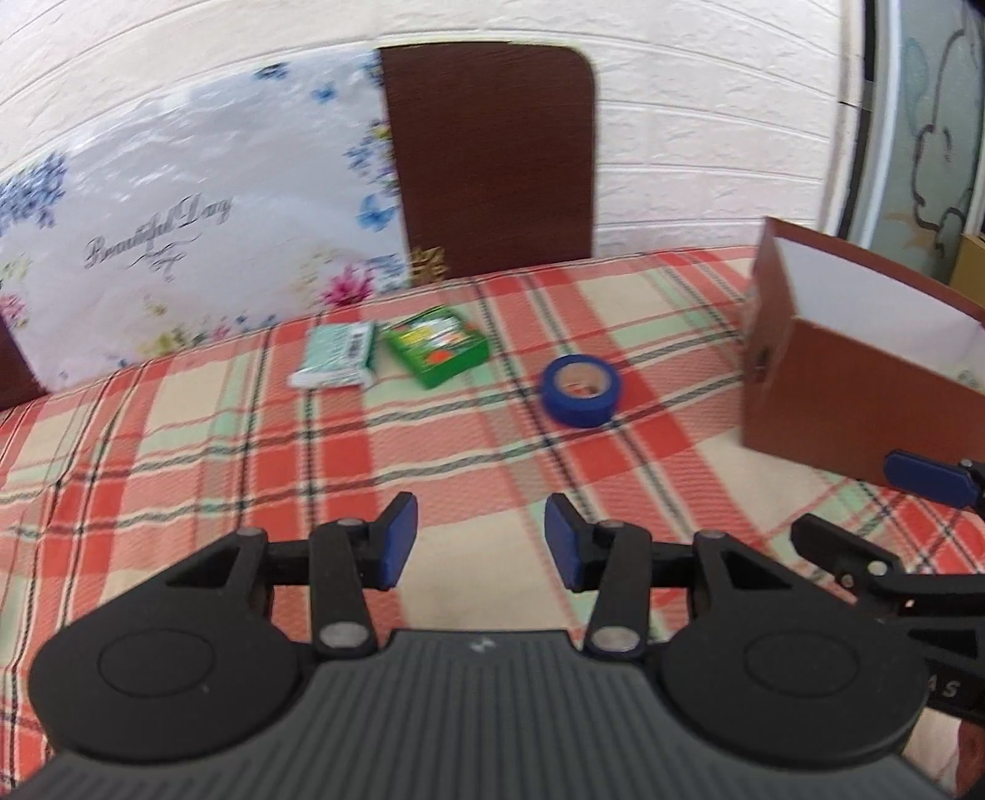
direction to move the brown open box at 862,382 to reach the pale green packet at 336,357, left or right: left
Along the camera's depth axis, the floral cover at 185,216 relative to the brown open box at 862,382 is farther.
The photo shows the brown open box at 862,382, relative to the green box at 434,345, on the right.
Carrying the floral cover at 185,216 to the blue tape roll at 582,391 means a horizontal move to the right in the frame.
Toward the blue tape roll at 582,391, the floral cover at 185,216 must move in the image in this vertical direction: down.
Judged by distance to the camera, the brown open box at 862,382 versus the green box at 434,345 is closer.
